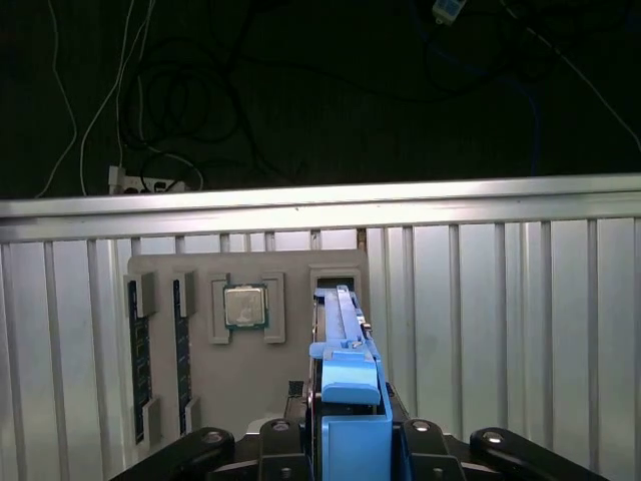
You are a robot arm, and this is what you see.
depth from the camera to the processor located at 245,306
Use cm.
33.0 centimeters
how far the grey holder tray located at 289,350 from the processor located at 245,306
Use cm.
5.5 centimeters
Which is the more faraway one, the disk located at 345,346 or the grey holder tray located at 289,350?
the grey holder tray
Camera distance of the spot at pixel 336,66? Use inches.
46.2 inches
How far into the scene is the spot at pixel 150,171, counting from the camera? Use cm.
119.9 centimeters
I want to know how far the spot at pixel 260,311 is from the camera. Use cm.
33.0 centimeters
